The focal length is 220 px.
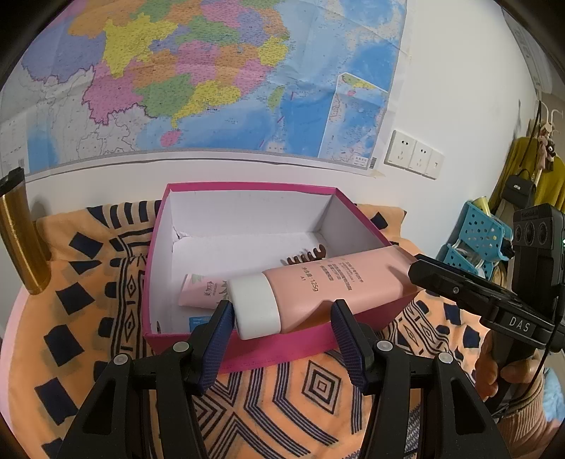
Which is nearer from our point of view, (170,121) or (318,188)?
(170,121)

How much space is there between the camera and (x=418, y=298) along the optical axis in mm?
352

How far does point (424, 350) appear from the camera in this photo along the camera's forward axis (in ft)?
0.851

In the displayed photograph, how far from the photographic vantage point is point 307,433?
16.2 centimetres

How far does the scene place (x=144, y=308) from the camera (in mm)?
137

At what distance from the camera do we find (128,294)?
0.245 meters

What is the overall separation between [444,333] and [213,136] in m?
0.517

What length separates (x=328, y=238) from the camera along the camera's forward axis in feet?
1.371

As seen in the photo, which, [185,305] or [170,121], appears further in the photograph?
[170,121]

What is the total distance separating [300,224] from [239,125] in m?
0.214

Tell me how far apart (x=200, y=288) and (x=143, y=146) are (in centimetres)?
25.7

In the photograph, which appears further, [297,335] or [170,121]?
[170,121]

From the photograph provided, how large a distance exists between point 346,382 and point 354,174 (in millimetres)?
406

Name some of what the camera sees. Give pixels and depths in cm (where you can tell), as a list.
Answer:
- gold tumbler (21, 243)
- small pink tube (201, 291): 25.9 cm
- white cap (255, 307): 11.1 cm
- blue basket (476, 236)
- orange patterned cloth (283, 403): 18.8 cm
- pink box (247, 347): 16.5 cm

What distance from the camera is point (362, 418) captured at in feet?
0.581

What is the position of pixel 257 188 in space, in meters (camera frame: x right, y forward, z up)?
(-0.042, 0.336, 0.094)

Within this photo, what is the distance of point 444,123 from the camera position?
406mm

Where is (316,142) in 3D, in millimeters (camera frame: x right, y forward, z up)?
(63, 376, 201)
